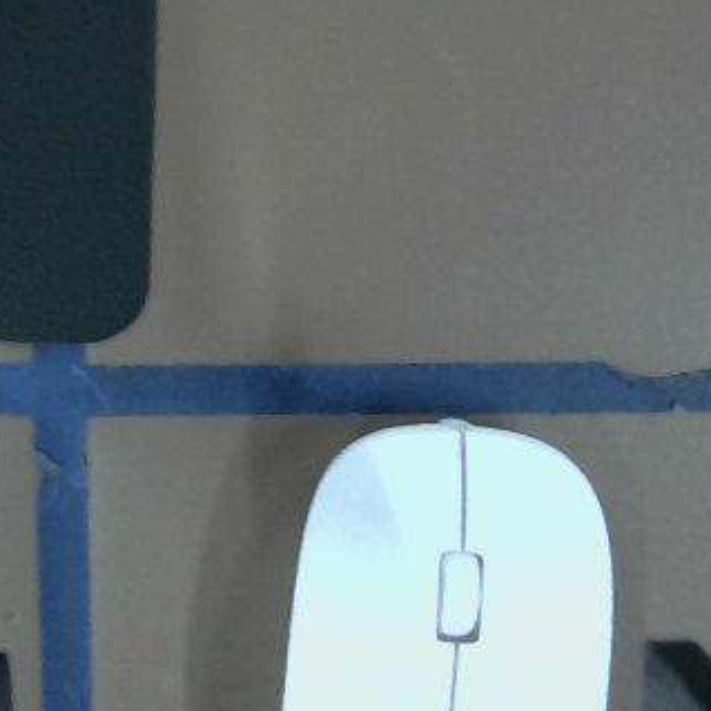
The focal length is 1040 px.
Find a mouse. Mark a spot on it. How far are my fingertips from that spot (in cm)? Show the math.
Where the fingertips would meet: at (319, 669), depth ≈ 16.0 cm
Mouse: at (453, 587), depth ≈ 18.1 cm
Forward = object depth − fingertip depth = 18.1 − 16.0 = 2.1 cm
Right of the fingertips ≈ 2.5 cm
Down from the fingertips ≈ -0.7 cm
Distance = √(forward² + right² + down²) = √(2.1² + 2.5² + (-0.7)²) = 3.3 cm
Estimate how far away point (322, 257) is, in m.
0.192
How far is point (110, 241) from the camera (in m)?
0.190
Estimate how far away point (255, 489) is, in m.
0.200
